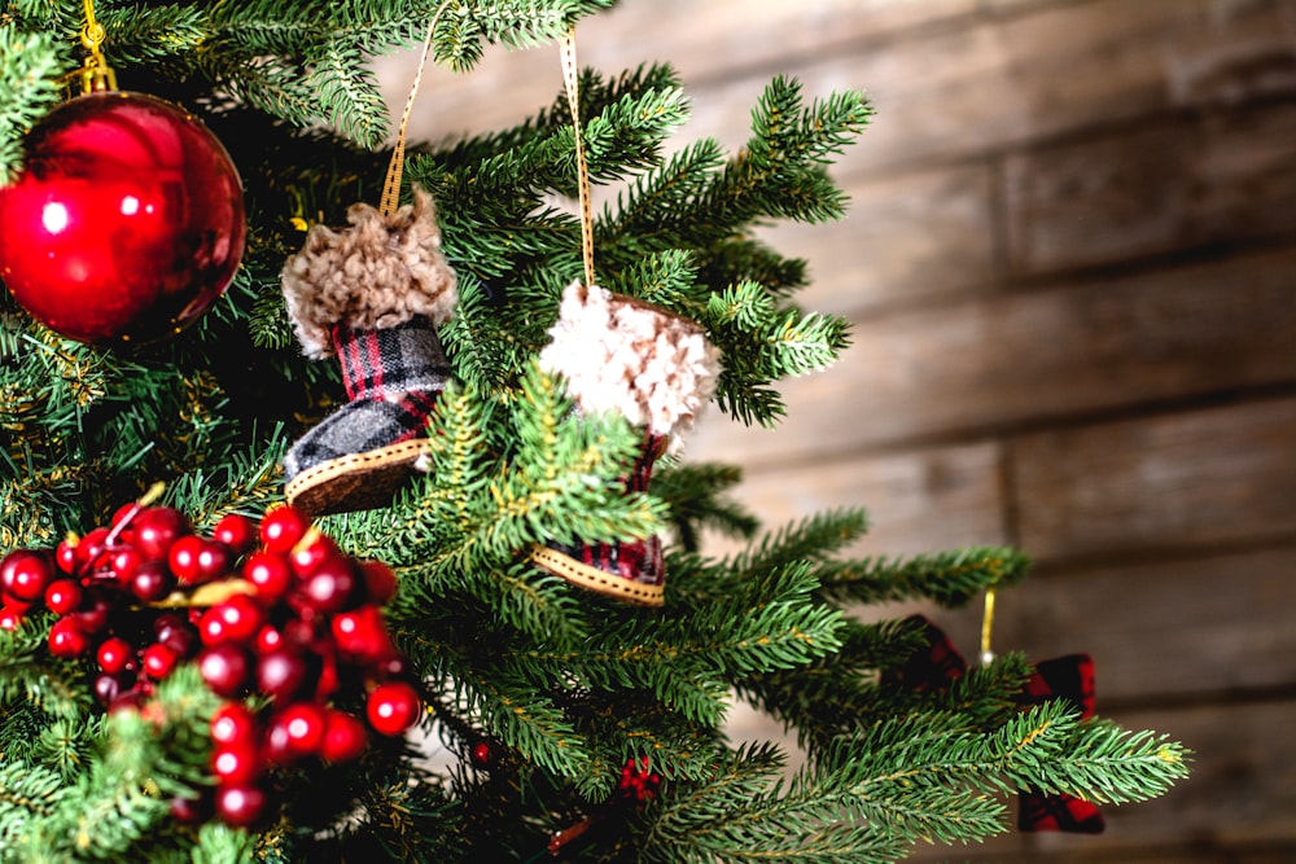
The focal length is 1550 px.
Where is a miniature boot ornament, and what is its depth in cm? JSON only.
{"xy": [373, 350], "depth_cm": 47.1}
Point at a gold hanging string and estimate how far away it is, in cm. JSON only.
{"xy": [581, 162], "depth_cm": 47.5}
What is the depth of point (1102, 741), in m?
0.475
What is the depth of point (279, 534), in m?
0.377
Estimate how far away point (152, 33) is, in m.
0.453
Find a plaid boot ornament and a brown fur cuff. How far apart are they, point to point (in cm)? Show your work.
Plaid boot ornament: at (648, 397), depth ≈ 45.1 cm
Brown fur cuff: at (370, 273), depth ≈ 47.0 cm
Gap across the image ≈ 9.2 cm
Depth gap = 47.0 - 45.1 = 1.9 cm
Total distance = √(gap across the image² + depth gap²) = √(9.2² + 1.9²) = 9.4 cm
